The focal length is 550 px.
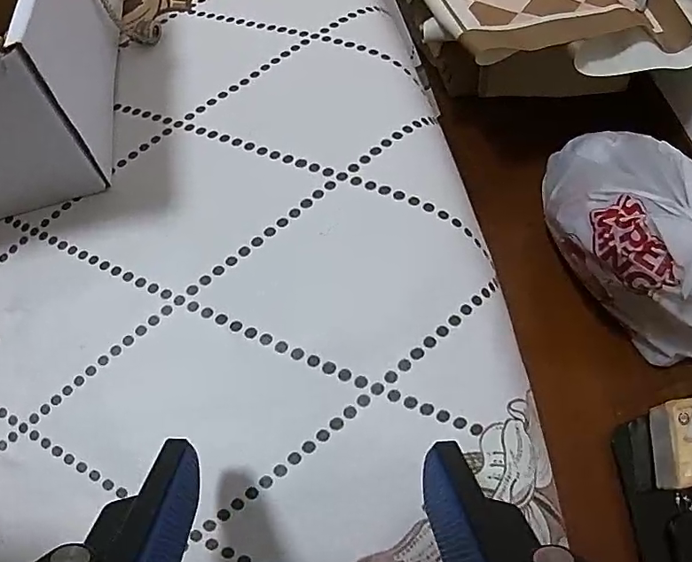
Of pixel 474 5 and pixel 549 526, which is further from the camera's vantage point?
pixel 474 5

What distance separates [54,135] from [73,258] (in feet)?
0.136

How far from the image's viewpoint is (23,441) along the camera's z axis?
0.137 meters

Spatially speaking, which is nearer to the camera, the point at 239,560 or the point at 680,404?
the point at 239,560

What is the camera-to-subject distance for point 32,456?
0.135 meters

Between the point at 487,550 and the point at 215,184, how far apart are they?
135 millimetres

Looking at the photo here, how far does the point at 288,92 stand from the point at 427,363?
4.16 inches

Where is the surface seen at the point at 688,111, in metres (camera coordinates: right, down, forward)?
(0.464, -0.235, 0.611)

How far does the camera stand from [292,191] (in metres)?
0.169

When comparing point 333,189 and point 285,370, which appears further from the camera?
point 333,189

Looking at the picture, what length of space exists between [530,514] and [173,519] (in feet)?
0.300

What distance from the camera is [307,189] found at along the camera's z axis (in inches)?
6.65

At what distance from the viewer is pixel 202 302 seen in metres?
0.154

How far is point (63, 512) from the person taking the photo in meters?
0.129

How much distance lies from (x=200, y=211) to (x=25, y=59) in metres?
0.073

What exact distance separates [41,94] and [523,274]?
0.591 m

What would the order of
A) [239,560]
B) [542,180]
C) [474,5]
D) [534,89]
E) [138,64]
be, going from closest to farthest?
[239,560] → [138,64] → [474,5] → [534,89] → [542,180]

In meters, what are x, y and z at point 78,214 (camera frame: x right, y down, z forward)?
(-0.089, -0.023, 0.167)

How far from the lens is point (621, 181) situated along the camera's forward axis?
0.532 meters

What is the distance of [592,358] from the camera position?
592mm

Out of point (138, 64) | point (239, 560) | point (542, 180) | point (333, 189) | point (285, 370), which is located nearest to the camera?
point (239, 560)

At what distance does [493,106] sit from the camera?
2.412 feet

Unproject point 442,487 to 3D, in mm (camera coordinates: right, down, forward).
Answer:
(19, 39, 97)
